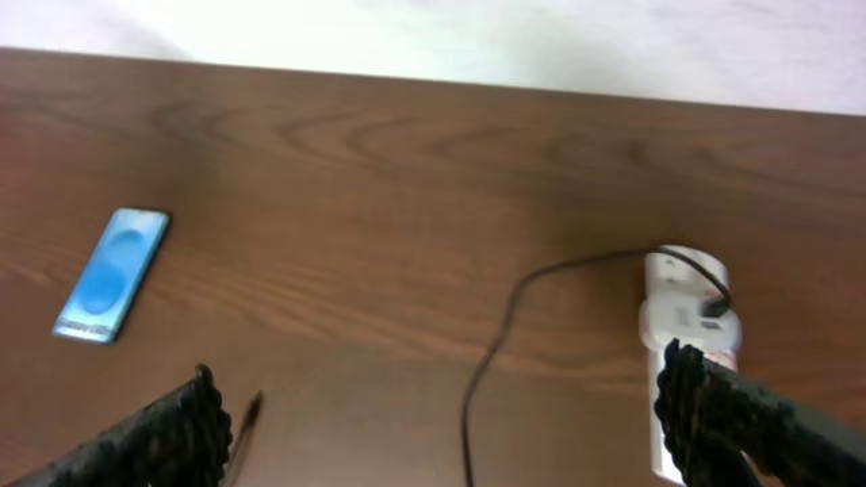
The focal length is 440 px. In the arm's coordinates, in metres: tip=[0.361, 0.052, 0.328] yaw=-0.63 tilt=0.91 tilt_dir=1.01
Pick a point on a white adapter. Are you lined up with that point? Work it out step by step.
White adapter: pixel (681, 290)
Going straight down, the gripper lands at: (462, 451)
Offset right in the picture ≈ 0.203 m
Offset up in the picture ≈ 0.133 m
Picture right, in the arm's axes = (cos(yaw), sin(yaw)) = (cos(-0.63), sin(-0.63)) = (0.808, -0.589)
Picture up, in the arm's axes = (-sin(yaw), cos(yaw)) = (0.589, 0.808)
Move = offset right × picture right + offset up × picture up = 0.203 × (0.808, -0.589) + 0.133 × (0.589, 0.808) = (0.242, -0.012) m
Goal = tip + move = (0.361, 0.052) + (0.242, -0.012) = (0.603, 0.040) m
Distance to move = √(0.242² + (-0.012)²) = 0.242 m
Lined up (within 0.02 m)? 0.242 ≥ 0.02, so no
